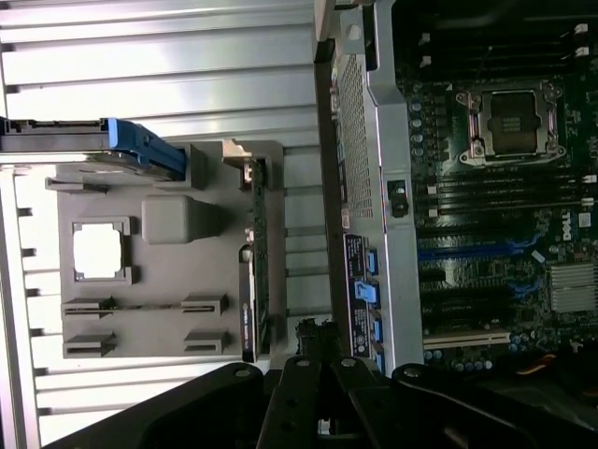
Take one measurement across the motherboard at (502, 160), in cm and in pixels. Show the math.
Actual span: about 30.0 cm
Edges: (495, 36), (515, 357)
Span in the image = sqrt((515 - 495)^2 + (357 - 36)^2) = 322 px
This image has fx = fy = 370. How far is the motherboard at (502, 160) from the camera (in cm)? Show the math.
Distance = focal length * actual span / span in the image = 370 * 30.0 / 322 = 34.5 cm
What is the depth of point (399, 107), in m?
0.192
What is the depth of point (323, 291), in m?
0.364
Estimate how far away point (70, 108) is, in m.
0.357
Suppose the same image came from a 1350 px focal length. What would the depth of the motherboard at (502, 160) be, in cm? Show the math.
Distance = focal length * actual span / span in the image = 1350 * 30.0 / 322 = 125.8 cm
